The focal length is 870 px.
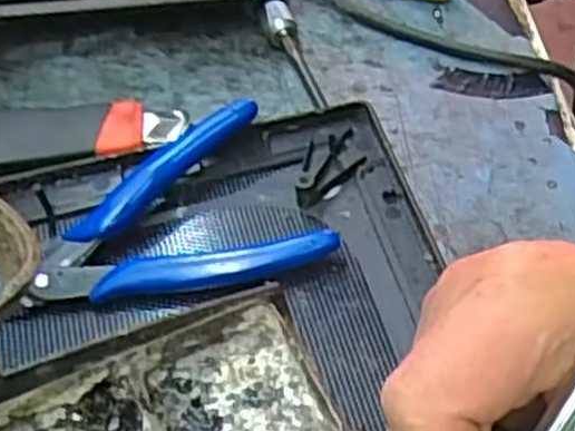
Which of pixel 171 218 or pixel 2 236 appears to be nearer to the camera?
pixel 2 236

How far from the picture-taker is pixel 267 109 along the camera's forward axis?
41.7 cm

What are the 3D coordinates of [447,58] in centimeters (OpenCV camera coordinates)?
(7.9, -7.8, 42.4)

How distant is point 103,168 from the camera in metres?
0.378

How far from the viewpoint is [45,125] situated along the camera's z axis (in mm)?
391

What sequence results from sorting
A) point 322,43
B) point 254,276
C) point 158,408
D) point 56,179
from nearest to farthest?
point 158,408 → point 254,276 → point 56,179 → point 322,43

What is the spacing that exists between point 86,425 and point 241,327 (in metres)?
0.060

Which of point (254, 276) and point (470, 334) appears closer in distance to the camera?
point (470, 334)

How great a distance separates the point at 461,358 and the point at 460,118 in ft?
0.705

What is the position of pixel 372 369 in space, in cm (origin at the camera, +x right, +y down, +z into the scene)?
(3.1, 5.6, 31.8)

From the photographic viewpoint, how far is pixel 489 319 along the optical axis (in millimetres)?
209

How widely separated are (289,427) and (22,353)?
0.373 ft

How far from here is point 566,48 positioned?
50.94 inches

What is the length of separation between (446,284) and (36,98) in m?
0.255

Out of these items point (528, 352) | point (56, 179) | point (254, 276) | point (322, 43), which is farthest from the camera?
point (322, 43)

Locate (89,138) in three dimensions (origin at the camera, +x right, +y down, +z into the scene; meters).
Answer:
(-0.082, -0.032, 0.387)

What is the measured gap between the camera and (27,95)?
42.7cm

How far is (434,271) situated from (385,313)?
0.084 feet

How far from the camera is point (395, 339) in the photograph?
32.4 centimetres

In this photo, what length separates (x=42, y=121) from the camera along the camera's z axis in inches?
15.50

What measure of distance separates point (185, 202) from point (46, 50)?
0.130 meters

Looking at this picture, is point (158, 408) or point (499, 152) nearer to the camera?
point (158, 408)

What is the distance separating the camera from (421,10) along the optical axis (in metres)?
0.445
